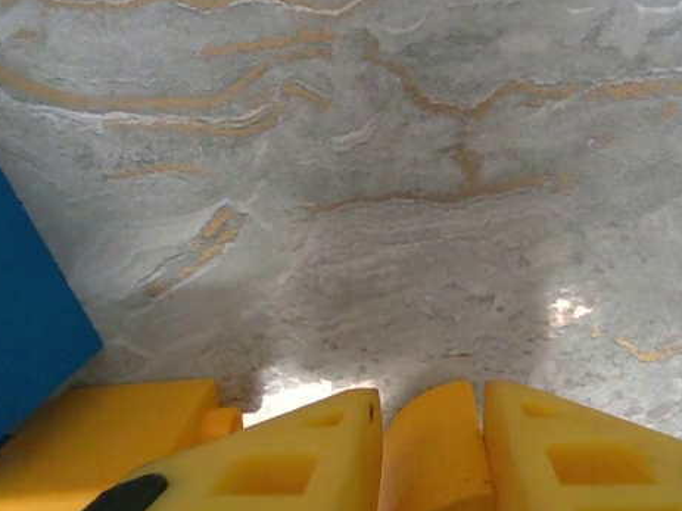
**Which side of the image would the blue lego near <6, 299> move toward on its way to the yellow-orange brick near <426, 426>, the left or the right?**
Right

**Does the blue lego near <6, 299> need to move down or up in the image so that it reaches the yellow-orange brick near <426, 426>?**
Down

